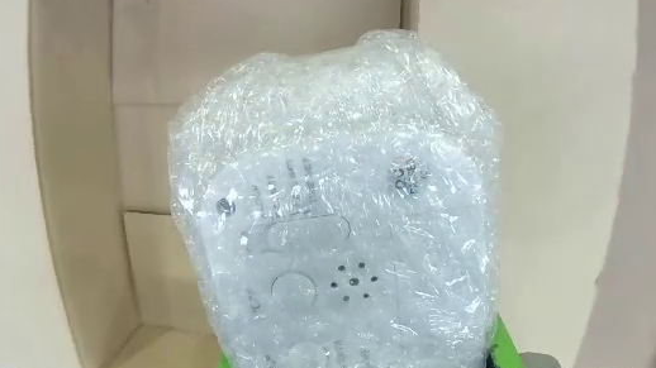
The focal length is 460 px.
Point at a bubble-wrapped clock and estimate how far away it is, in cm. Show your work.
Pixel: (333, 259)
Edge pixels: (197, 270), (495, 251)
Apparent size = √((495 − 197)² + (270 − 251)²) = 299 px
True size ≈ 7.3 cm
Distance = focal length × true size / apparent size = 460 × 7.3 / 299 = 11.2 cm
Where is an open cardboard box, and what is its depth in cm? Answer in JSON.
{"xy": [74, 171], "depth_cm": 31.4}
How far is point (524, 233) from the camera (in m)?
0.248
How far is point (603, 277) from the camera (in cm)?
36.8
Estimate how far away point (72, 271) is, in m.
0.321
